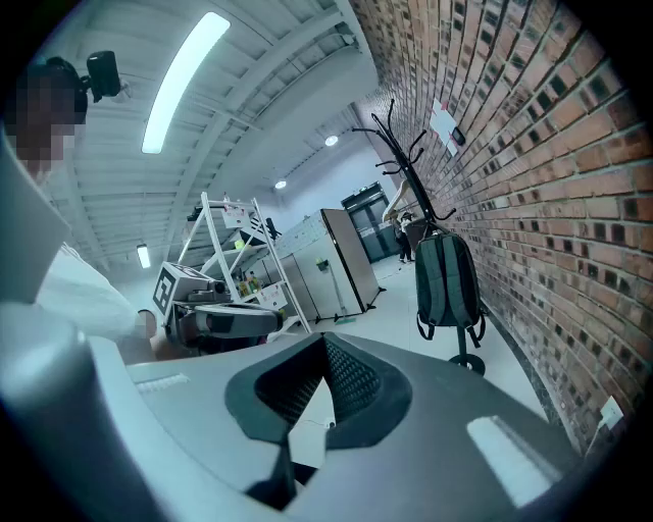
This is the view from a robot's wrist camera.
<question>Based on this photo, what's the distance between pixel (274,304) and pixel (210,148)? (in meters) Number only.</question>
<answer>1.83</answer>
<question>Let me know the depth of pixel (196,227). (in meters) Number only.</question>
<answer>1.22</answer>
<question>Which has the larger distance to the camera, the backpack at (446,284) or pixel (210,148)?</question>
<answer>pixel (210,148)</answer>
